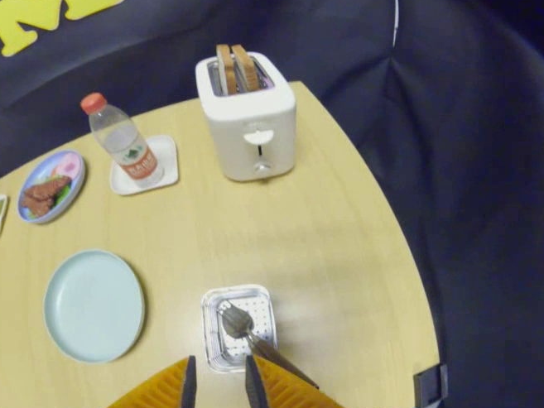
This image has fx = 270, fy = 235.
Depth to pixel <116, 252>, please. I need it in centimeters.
37.2 centimetres
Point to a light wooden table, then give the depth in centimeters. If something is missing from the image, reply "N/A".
<330, 224>, 40.4 centimetres
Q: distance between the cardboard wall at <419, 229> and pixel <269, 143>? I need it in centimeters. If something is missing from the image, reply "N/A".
N/A
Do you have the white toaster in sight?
Yes
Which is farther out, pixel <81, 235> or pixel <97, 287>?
Pixel <81, 235>
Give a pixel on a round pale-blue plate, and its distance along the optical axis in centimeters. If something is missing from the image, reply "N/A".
<94, 305>, 31.4 centimetres
